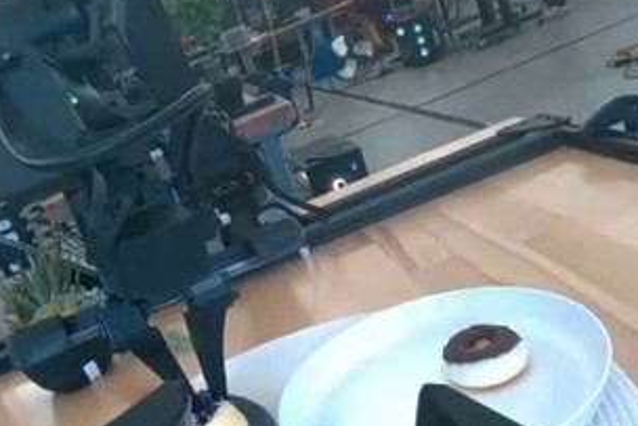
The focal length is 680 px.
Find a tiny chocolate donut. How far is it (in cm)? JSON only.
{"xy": [479, 343], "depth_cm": 41.0}
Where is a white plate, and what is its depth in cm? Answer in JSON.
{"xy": [347, 403], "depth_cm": 44.4}
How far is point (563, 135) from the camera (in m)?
0.737
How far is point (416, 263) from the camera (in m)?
0.621
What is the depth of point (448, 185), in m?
0.753
